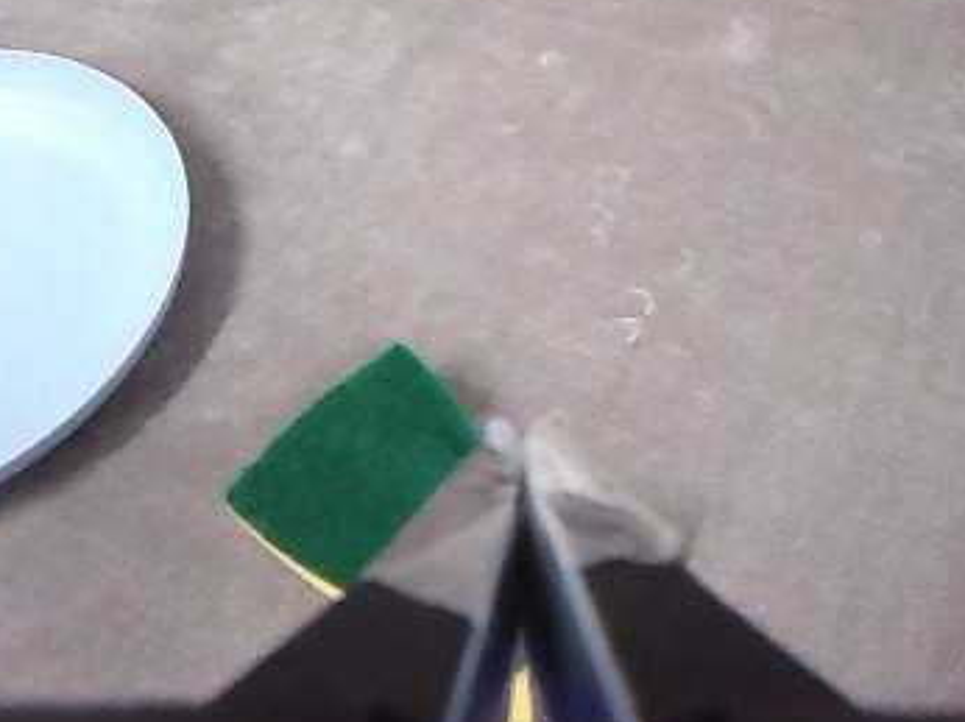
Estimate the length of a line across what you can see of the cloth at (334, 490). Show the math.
True size ≈ 6.6 cm
Edge pixels: (275, 550), (445, 381)
Size in pixels = √((445 - 275)² + (550 - 381)²) = 240 px
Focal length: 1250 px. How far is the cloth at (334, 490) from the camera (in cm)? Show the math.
Distance from the camera = focal length × true size / size in pixels = 1250 × 6.6 / 240 = 34.4 cm
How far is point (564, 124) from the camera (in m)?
0.476
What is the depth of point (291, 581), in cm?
36.7
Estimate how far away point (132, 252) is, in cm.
44.0
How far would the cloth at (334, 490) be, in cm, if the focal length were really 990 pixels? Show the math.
Distance from the camera = focal length × true size / size in pixels = 990 × 6.6 / 240 = 27.2 cm
